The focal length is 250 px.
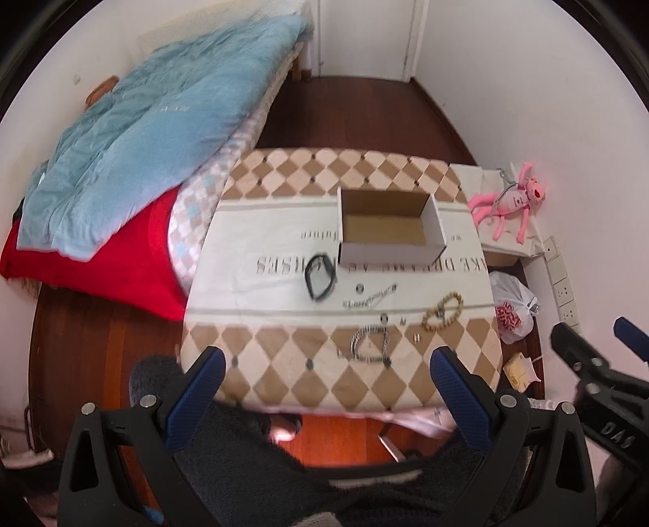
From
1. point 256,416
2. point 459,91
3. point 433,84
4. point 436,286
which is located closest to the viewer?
point 256,416

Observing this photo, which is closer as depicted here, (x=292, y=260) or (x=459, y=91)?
(x=292, y=260)

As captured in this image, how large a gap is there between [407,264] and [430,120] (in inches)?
64.56

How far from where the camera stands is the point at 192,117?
427 millimetres

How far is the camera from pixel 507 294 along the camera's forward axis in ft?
2.389

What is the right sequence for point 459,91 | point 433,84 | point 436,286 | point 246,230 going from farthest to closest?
point 433,84
point 459,91
point 246,230
point 436,286

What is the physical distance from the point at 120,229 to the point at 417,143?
1.544 meters

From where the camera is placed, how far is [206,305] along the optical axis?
400 millimetres

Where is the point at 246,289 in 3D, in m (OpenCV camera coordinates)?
(-0.138, 0.025, 0.415)

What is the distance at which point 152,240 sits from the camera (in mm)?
417

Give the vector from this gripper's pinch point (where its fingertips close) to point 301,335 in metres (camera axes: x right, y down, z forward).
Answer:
(-0.038, 0.060, 0.252)

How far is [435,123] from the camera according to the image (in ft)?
4.757

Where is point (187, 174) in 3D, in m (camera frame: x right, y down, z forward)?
(-0.314, -0.229, 0.467)

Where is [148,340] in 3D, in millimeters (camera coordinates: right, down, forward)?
(-722, 266, 800)

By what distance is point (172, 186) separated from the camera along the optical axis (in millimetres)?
447

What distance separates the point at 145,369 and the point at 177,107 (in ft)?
1.892

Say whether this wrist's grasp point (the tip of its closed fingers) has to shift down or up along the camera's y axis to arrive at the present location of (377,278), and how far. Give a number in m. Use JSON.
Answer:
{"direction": "up", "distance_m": 0.029}

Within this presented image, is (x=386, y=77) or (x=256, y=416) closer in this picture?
(x=256, y=416)

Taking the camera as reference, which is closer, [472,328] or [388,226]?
[472,328]

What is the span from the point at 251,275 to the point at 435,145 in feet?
4.819

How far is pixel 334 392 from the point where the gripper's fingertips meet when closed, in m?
0.257

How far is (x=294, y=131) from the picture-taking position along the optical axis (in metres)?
1.326

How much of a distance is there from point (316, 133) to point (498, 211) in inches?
42.91

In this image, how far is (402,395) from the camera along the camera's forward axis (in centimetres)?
34.1

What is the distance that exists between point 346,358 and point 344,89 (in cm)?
208.3

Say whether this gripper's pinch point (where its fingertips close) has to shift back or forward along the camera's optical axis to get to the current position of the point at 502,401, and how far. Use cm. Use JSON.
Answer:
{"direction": "back", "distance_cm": 6.8}

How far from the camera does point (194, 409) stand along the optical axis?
0.074 meters
